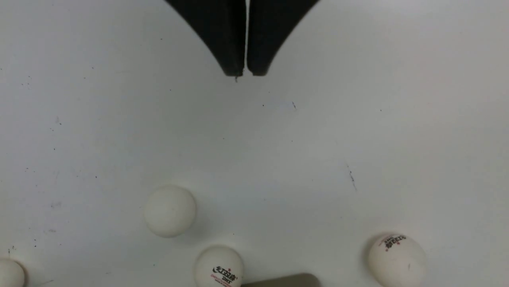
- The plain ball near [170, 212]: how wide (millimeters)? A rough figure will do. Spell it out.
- thirty-nine millimetres
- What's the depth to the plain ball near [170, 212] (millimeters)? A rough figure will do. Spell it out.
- two hundred seventy-four millimetres
